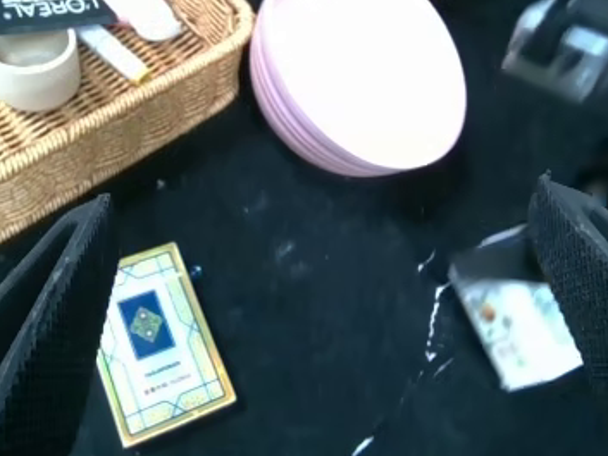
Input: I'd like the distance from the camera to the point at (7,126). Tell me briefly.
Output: The point at (7,126) appears at a camera distance of 13.3 inches.
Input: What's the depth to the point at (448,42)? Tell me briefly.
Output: Measured from the camera, the point at (448,42) is 15.0 inches away.
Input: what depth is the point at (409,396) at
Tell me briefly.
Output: From where the picture was taken, the point at (409,396) is about 13.2 inches away.
